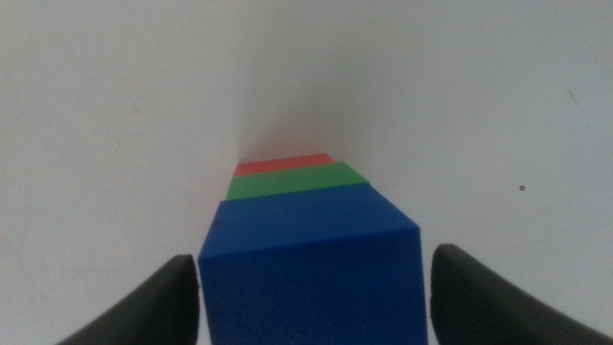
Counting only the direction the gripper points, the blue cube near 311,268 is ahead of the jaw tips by 0.8cm.
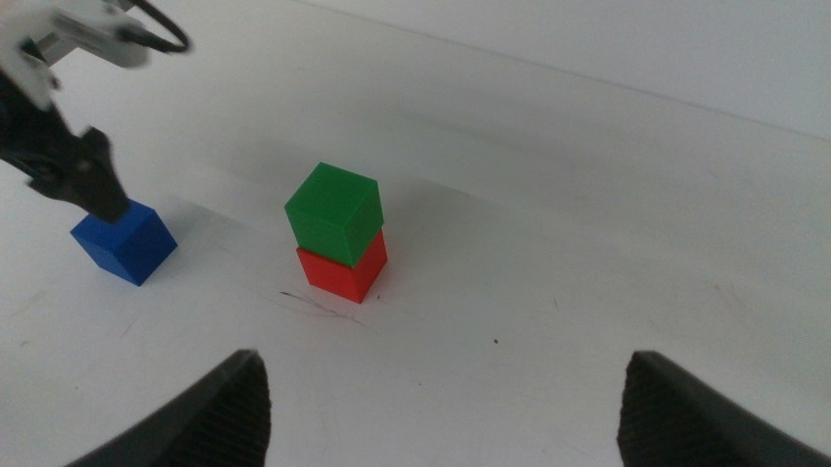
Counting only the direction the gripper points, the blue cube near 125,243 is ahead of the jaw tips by 34.2cm.
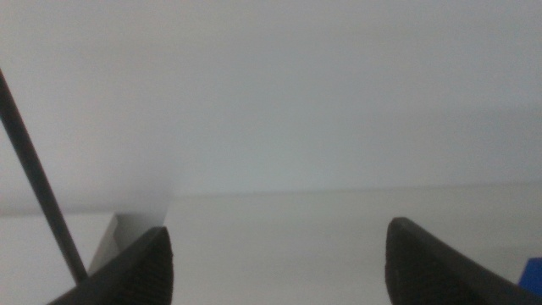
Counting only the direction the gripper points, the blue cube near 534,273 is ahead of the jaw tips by 22.7cm.
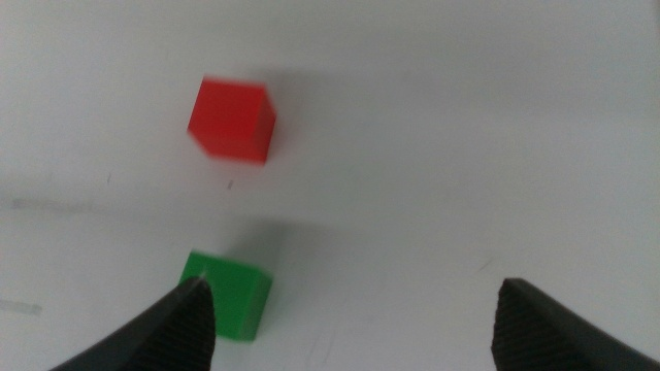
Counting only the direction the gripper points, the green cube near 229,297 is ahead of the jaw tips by 15.5cm.
